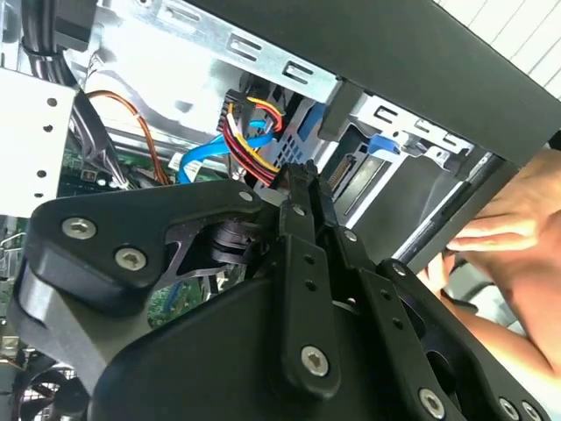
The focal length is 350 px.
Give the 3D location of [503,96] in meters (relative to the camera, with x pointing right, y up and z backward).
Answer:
(0.103, 0.051, -0.157)

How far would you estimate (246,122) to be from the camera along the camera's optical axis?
6.79 inches

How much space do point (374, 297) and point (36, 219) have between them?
0.08 meters

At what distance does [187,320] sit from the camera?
2.64 inches

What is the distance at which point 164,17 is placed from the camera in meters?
0.10

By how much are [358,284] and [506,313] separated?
8.741 ft

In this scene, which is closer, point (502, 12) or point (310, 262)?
point (310, 262)

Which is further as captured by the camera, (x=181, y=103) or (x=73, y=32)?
(x=181, y=103)

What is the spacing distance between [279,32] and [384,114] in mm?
61

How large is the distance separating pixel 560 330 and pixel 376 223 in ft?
2.09

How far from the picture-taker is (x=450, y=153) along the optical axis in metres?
0.19

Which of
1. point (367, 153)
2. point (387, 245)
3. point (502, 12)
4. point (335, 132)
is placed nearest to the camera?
point (335, 132)

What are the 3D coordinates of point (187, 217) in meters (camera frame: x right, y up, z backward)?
(-0.024, -0.002, -0.089)

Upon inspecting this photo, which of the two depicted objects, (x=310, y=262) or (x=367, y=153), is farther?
(x=367, y=153)

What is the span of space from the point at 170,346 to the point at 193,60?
259mm

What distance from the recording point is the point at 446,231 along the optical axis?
21.4 centimetres

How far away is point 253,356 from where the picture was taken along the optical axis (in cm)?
6.6

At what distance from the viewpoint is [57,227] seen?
6.7 centimetres

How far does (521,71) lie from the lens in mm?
151

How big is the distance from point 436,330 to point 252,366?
0.06 meters

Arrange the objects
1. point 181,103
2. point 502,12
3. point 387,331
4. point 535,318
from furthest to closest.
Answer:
point 535,318 → point 502,12 → point 181,103 → point 387,331

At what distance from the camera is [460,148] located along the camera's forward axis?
17.8 cm

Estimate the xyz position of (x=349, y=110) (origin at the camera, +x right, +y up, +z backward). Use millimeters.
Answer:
(29, 40, -143)
